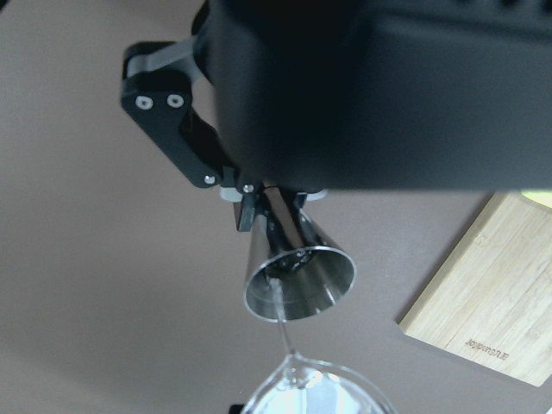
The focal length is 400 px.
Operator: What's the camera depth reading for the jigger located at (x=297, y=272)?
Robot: 0.187m
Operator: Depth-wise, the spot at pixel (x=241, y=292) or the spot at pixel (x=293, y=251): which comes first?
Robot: the spot at pixel (x=293, y=251)
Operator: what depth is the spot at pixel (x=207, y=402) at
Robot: 0.507m
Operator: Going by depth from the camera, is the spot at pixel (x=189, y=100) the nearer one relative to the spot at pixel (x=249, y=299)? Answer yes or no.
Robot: yes
